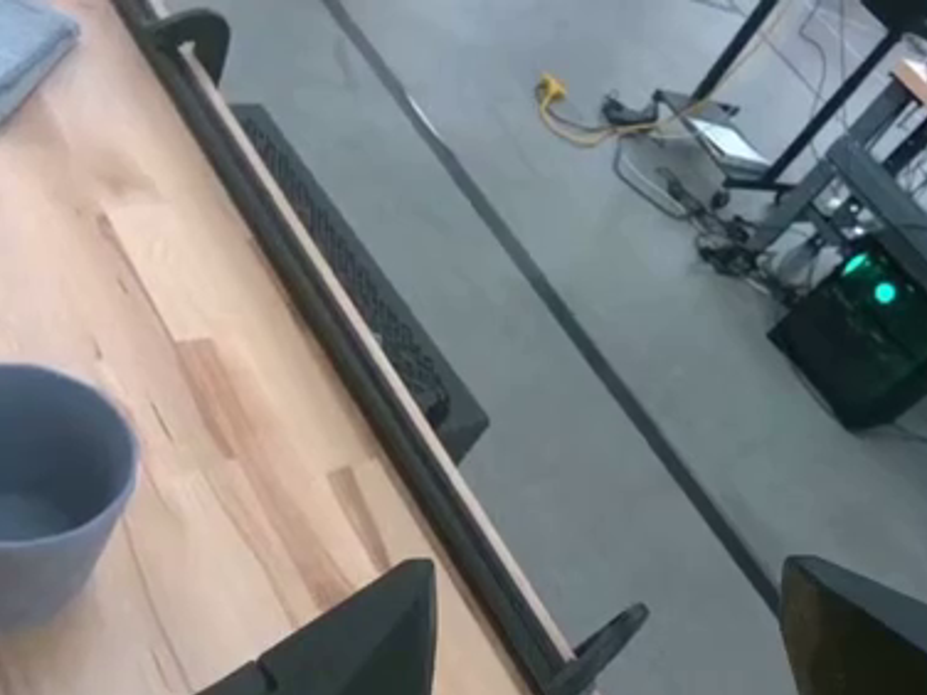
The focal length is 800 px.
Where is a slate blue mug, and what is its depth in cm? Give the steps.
Position in the image: (6, 457)
Edge pixels: (6, 365), (6, 629)
Span in pixels = 629 − 365 = 264 px
True span ≈ 11.7 cm
Distance = focal length × true span ÷ span in pixels = 800 × 11.7 ÷ 264 = 35.5 cm
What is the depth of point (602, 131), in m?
3.010
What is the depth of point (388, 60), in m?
2.534
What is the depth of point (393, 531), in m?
0.501
